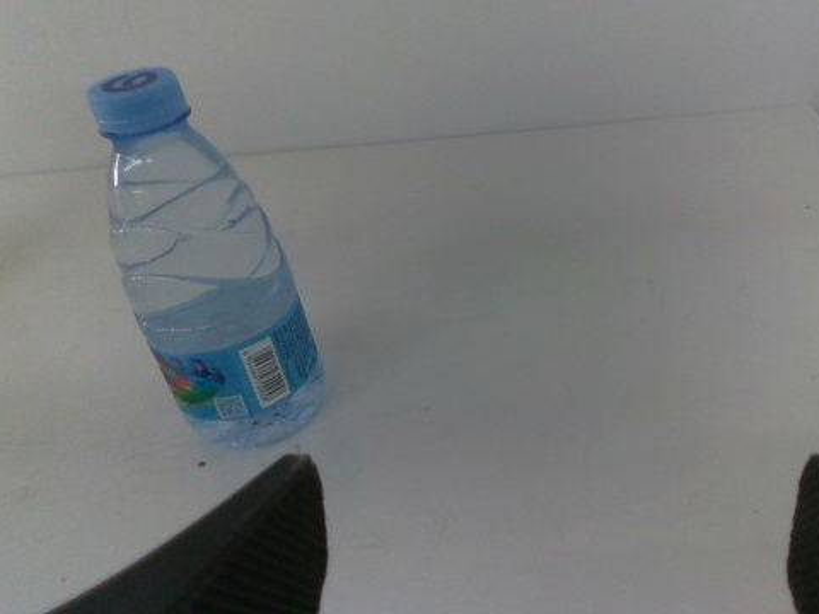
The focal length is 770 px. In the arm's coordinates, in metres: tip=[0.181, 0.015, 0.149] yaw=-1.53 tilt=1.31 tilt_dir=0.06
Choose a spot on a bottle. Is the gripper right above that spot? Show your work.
Bottle: at (207, 278)
Going straight down, the gripper lands: below the image
Offset right in the image ≈ -0.135 m
Offset up in the image ≈ 0.178 m
Image right, in the arm's axes = (cos(yaw), sin(yaw)) = (cos(-1.53), sin(-1.53)) = (0.041, -0.999)
Image up, in the arm's axes = (-sin(yaw), cos(yaw)) = (0.999, 0.041)
Move = offset right · image right + offset up · image up = -0.135 · (0.041, -0.999) + 0.178 · (0.999, 0.041) = (0.172, 0.142) m
Target = tip + move = (0.181, 0.015) + (0.172, 0.142) = (0.353, 0.157) m
Length of the move = √(0.172² + 0.142²) = 0.223 m
Lined up (within 0.02 m)? 0.223 ≥ 0.02, so no
